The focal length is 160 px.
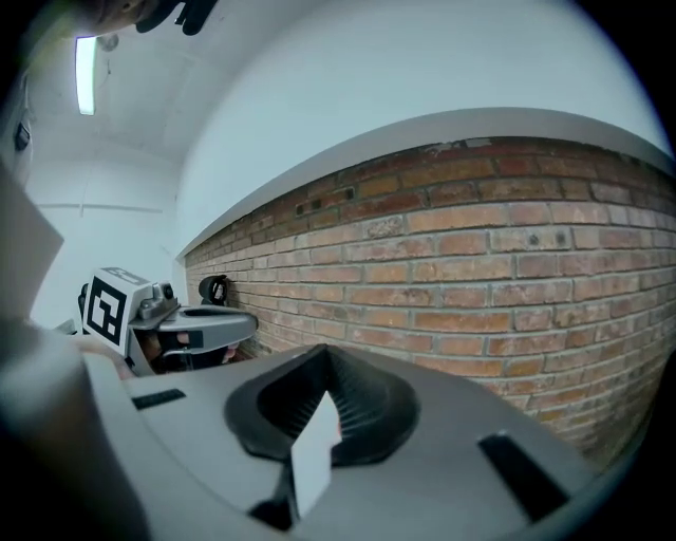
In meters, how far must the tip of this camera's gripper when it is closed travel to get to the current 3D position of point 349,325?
0.359

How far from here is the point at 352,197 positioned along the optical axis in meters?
0.425

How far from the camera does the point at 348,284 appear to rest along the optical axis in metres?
0.444

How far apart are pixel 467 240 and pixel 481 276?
3.26 inches

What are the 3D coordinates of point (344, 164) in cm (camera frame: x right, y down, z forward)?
(2.5, -26.6, 36.3)

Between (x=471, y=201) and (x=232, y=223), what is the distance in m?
1.027

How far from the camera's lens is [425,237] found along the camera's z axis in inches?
13.17

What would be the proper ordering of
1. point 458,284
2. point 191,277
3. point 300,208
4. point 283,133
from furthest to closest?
point 191,277
point 300,208
point 283,133
point 458,284

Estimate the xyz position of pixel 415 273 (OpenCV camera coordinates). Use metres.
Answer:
(0.188, 0.009, 0.349)

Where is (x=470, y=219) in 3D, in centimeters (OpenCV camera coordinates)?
(29.5, -10.9, 27.8)

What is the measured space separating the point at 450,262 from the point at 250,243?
30.09 inches

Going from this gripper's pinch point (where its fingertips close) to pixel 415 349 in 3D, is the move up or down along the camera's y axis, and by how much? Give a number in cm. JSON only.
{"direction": "down", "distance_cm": 14.5}

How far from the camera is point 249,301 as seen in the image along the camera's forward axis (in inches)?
28.34

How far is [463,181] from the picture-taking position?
0.908 feet

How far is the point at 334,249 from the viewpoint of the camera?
1.518ft

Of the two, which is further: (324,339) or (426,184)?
(324,339)

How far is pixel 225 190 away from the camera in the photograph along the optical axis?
1.833ft

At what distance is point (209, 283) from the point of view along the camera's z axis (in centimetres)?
68.4

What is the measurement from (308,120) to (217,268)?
103.5 cm

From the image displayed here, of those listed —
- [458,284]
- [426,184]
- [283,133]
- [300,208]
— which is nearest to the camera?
[458,284]

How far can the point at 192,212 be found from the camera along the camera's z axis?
905 mm

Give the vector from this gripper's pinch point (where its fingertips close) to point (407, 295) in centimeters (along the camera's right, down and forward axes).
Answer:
(17.9, 0.9, 25.3)

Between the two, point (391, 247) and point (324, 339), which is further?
point (324, 339)

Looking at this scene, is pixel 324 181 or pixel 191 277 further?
pixel 191 277

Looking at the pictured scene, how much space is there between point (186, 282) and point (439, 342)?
2.516 m

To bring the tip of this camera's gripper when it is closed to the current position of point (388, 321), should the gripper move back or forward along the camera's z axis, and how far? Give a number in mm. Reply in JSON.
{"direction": "forward", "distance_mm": 278}

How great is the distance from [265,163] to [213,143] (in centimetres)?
82.3
